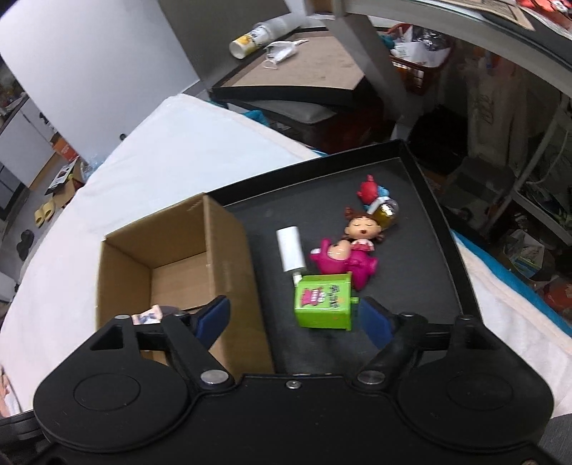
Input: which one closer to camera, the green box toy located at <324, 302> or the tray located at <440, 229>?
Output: the green box toy
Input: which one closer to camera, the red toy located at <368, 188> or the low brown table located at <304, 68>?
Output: the red toy
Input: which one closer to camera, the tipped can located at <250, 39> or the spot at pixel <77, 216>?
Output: the spot at pixel <77, 216>
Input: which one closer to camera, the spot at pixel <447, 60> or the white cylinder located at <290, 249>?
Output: the white cylinder located at <290, 249>
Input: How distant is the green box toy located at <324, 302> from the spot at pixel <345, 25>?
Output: 28.2 cm
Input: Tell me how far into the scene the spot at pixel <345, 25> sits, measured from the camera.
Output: 21.6 cm
